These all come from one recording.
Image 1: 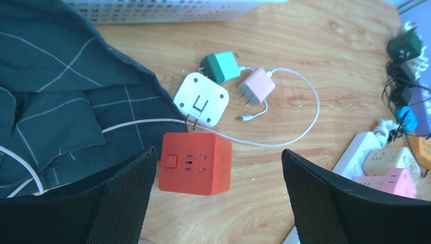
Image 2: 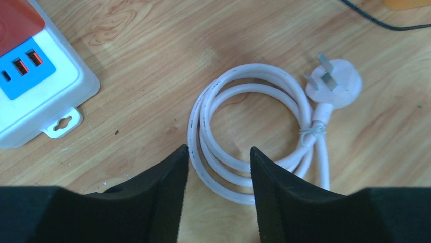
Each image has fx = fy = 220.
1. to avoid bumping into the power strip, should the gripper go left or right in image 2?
right
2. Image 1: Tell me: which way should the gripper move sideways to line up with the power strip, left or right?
right
